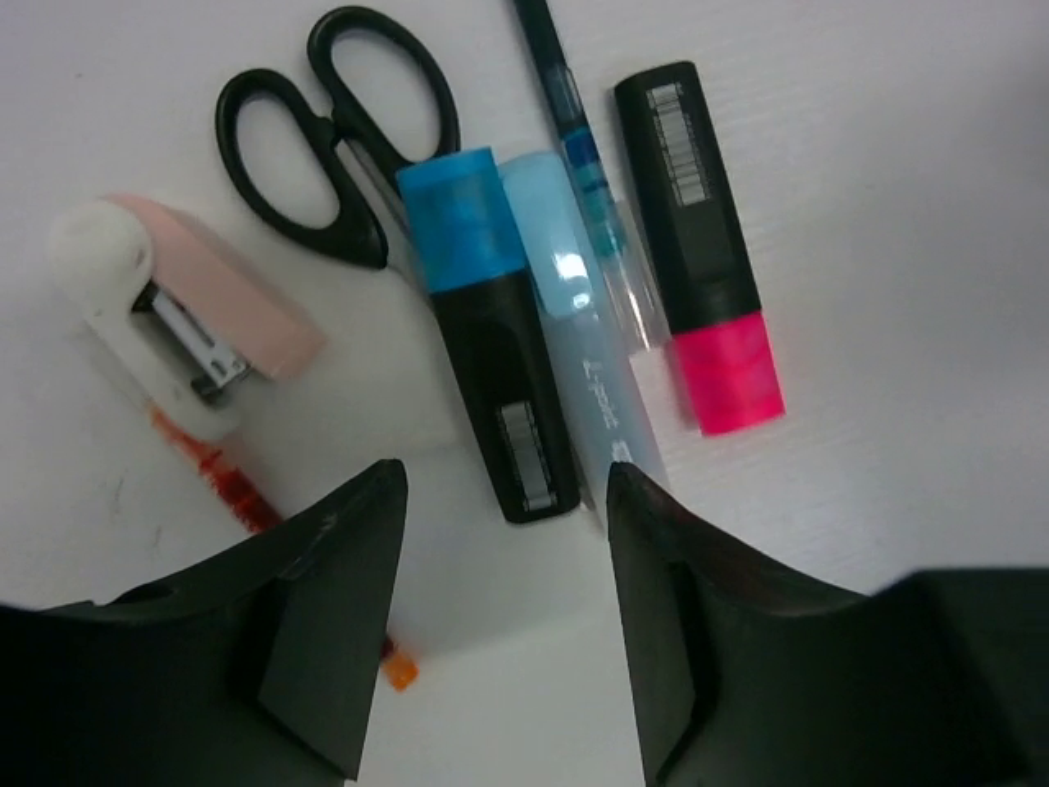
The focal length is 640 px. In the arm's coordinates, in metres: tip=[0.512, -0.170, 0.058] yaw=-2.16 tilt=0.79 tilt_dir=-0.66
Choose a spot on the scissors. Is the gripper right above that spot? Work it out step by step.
Scissors: at (354, 238)
Where the gripper would land: (500, 449)
Offset right in the picture ≈ -0.039 m
Offset up in the picture ≈ 0.059 m
Picture right, in the arm's axes = (cos(yaw), sin(yaw)) = (cos(-2.16), sin(-2.16)) = (-0.556, -0.831)
Picture up, in the arm's axes = (-sin(yaw), cos(yaw)) = (0.831, -0.556)
Move = offset right × picture right + offset up × picture up = -0.039 × (-0.556, -0.831) + 0.059 × (0.831, -0.556) = (0.071, 0.000) m
New position = tip + move = (0.512, -0.170) + (0.071, 0.000) = (0.583, -0.170) m
Distance to move = √(0.071² + 0.000²) = 0.071 m
Lined up (within 0.02 m)? 0.071 ≥ 0.02, so no
